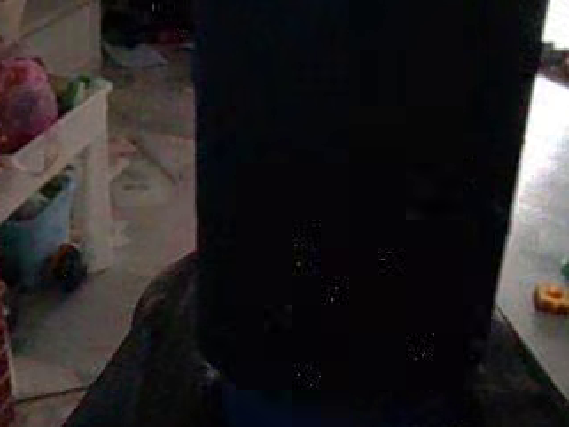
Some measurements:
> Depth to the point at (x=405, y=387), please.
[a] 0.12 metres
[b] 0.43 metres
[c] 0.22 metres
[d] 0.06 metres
d
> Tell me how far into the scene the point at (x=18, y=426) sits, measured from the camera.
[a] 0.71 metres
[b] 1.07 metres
b
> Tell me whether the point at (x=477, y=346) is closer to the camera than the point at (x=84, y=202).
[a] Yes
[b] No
a
